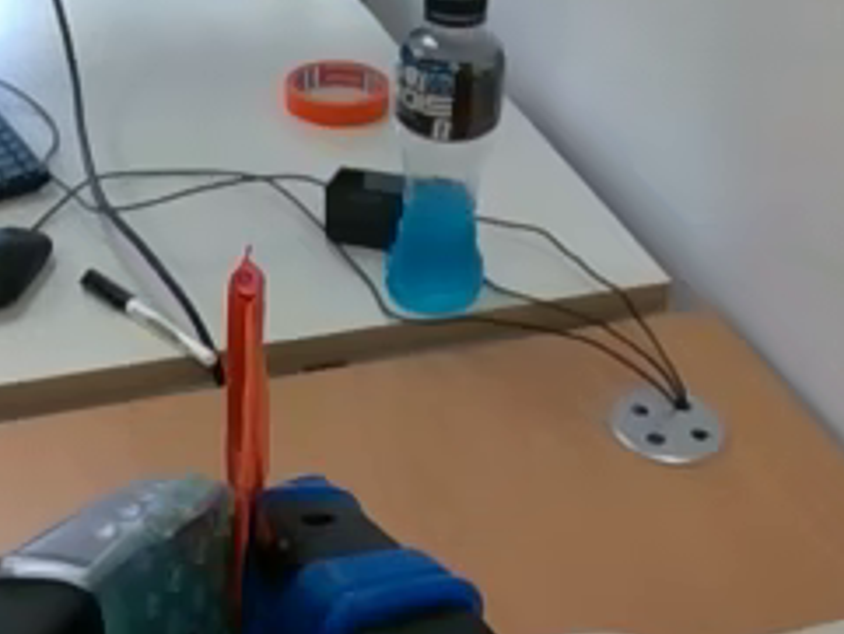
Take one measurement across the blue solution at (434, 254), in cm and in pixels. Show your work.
Real size ≈ 9.1 cm
Endpoints: (434, 180), (434, 313)
Size in pixels = 313 - 180 = 133 px
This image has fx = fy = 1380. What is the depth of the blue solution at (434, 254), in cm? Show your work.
Depth = focal length * real size / size in pixels = 1380 * 9.1 / 133 = 94.4 cm
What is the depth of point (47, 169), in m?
1.061
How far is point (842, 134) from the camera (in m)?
0.833
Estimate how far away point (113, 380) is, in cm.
90.3
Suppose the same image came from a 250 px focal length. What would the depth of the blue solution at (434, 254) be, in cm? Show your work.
Depth = focal length * real size / size in pixels = 250 * 9.1 / 133 = 17.1 cm
